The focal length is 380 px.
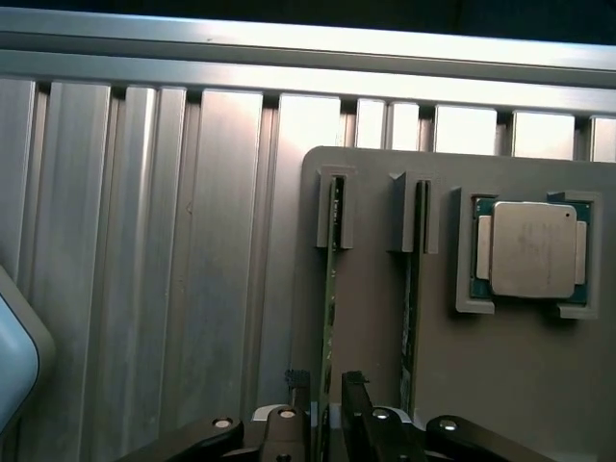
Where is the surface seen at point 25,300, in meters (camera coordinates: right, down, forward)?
(-0.130, 0.030, 0.173)

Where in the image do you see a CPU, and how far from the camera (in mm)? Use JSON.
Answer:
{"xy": [530, 248], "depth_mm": 168}

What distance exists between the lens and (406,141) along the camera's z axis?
193 mm

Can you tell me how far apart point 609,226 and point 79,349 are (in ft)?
0.887

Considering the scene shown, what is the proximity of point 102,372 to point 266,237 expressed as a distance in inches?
4.25

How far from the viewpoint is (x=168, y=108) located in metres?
0.195

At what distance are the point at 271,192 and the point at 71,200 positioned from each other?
0.339 feet

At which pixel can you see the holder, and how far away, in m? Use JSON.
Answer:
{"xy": [371, 289], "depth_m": 0.183}

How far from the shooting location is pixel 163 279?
19.2cm

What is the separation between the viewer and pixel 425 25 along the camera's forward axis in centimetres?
115.6

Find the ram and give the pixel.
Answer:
(332,278)

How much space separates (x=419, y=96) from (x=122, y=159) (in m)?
0.156

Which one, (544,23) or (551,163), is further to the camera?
(544,23)

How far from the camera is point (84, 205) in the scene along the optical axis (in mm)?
193

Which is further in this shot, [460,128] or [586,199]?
[460,128]

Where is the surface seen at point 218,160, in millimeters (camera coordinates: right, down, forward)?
(-45, -38, 193)

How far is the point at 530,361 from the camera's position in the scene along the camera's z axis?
0.180m

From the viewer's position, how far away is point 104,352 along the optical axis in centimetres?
19.1

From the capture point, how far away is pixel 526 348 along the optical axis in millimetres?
180

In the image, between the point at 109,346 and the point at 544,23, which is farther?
the point at 544,23
